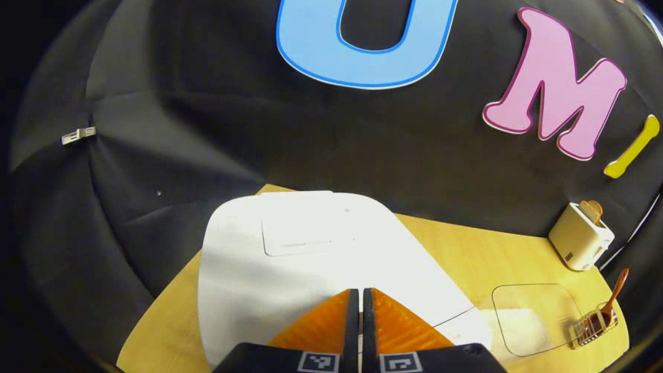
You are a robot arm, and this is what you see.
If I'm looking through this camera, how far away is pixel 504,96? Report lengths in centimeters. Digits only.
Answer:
30.5
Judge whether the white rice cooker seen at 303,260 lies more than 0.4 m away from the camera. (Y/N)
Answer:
N
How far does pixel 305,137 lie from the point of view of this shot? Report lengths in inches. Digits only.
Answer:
18.3
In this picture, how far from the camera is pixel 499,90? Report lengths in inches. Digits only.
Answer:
11.9
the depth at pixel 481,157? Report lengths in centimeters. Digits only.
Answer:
40.8
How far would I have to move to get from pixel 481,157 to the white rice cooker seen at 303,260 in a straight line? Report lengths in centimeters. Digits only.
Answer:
41.1
